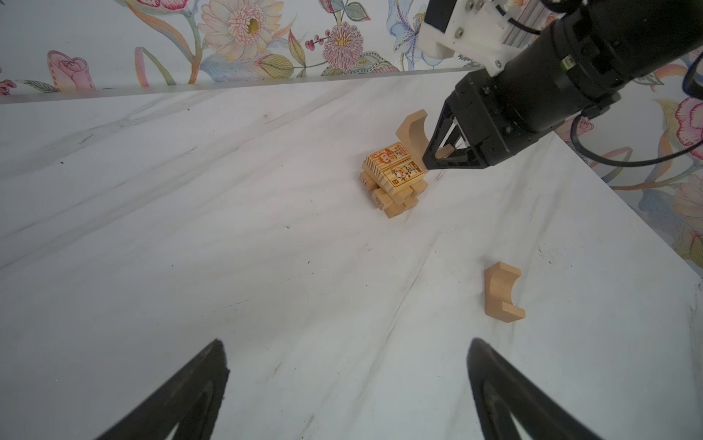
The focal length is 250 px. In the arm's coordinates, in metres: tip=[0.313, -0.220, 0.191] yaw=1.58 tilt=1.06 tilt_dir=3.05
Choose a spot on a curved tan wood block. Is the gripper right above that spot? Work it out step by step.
Curved tan wood block: at (501, 274)
Going straight down, the gripper lands at: (313, 376)
Offset right in the picture ≈ 0.230 m
Offset up in the picture ≈ 0.102 m
Picture right, in the arm's axes = (cos(yaw), sin(yaw)) = (cos(1.58), sin(1.58)) = (-0.009, 1.000)
Picture up, in the arm's axes = (-sin(yaw), cos(yaw)) = (-1.000, -0.009)
Move = offset right · picture right + offset up · picture up = 0.230 · (-0.009, 1.000) + 0.102 · (-1.000, -0.009) = (-0.104, 0.229) m
Goal = tip + move = (0.313, -0.220) + (-0.104, 0.229) = (0.209, 0.009) m
Distance to move = √((-0.104)² + 0.229²) = 0.252 m
Lined up (within 0.02 m)? 0.252 ≥ 0.02, so no
